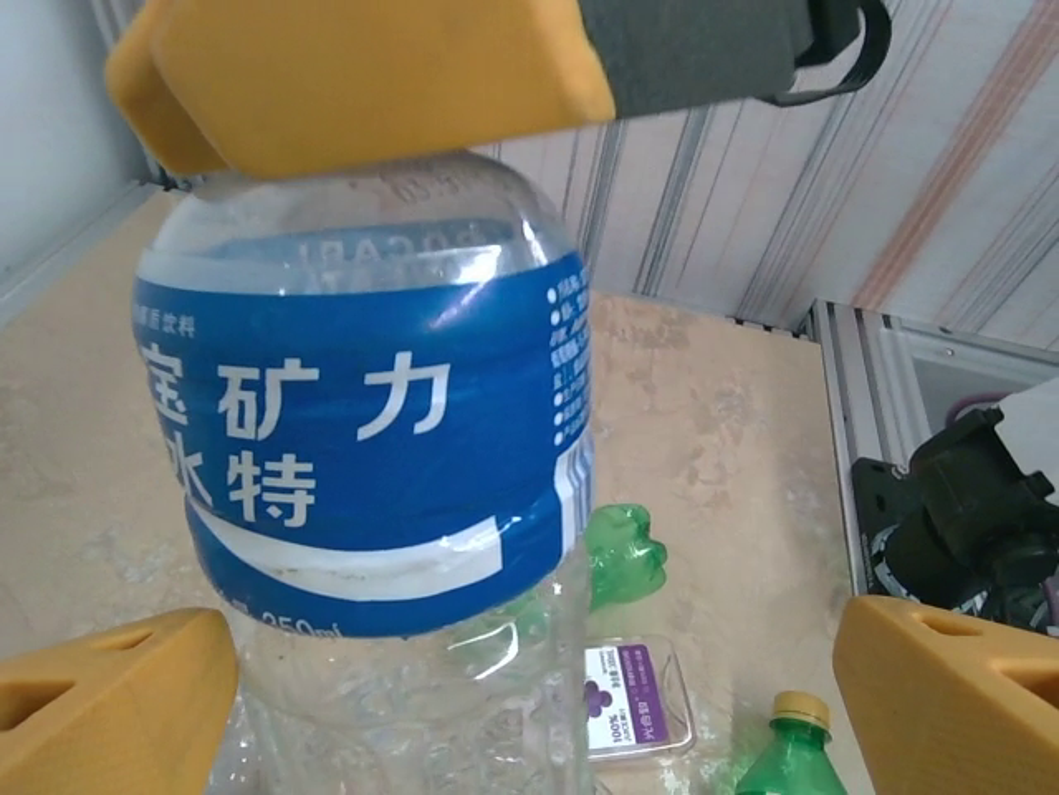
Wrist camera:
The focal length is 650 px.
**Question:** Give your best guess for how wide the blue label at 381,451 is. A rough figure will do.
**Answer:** ~0.05 m

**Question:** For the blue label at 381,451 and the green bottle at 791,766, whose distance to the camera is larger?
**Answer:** the green bottle

